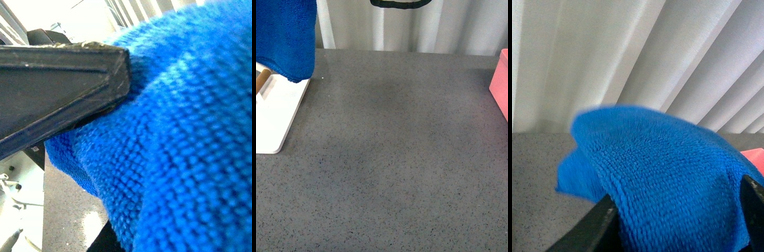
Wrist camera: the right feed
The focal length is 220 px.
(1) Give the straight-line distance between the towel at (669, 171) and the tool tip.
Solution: 0.5 in
